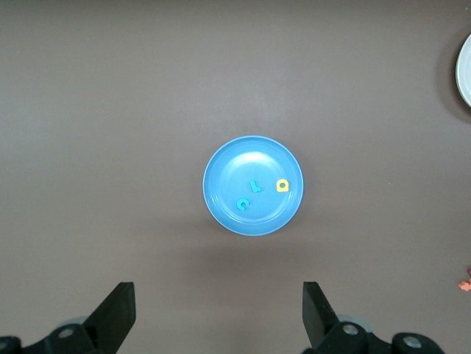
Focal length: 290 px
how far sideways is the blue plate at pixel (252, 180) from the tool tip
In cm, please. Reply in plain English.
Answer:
Around 4 centimeters to the right.
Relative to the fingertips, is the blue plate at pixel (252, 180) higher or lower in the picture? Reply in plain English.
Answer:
The blue plate at pixel (252, 180) is higher in the picture.
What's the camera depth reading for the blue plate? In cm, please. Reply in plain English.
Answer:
The depth is 57 centimeters.
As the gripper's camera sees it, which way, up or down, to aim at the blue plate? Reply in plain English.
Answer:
Looks like up.
